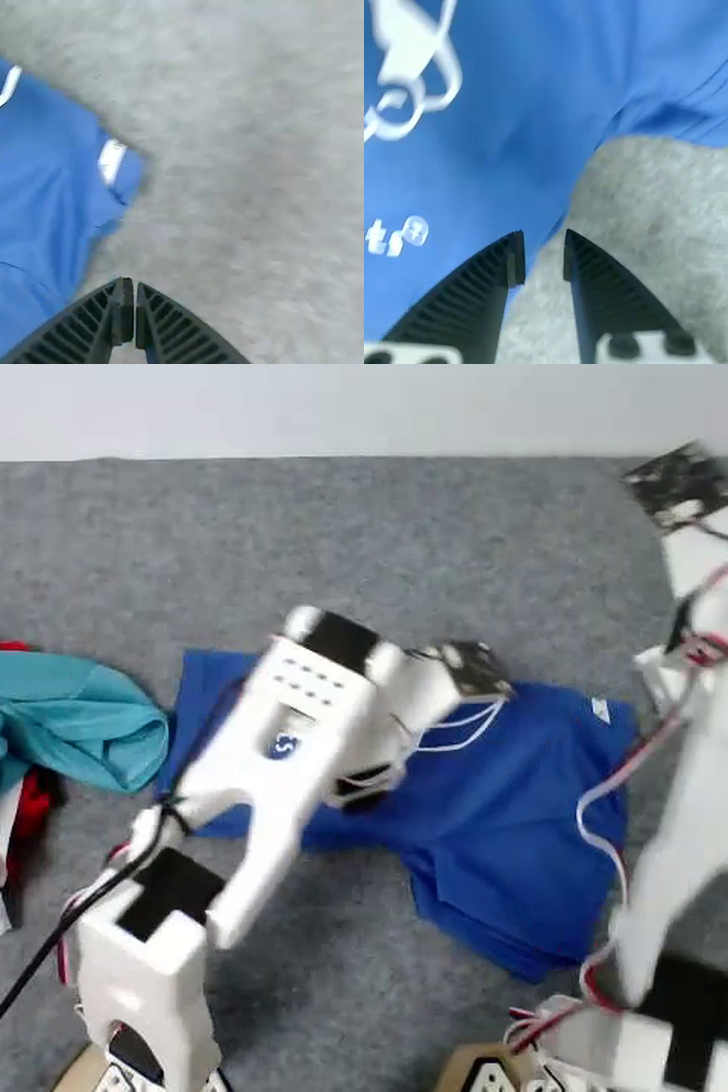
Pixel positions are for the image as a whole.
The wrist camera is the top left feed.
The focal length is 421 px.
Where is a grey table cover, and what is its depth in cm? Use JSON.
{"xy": [302, 185], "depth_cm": 33.3}
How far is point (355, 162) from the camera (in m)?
0.346
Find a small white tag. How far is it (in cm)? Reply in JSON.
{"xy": [109, 162], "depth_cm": 27.7}
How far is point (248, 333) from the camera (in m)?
0.326
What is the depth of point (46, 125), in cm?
27.3
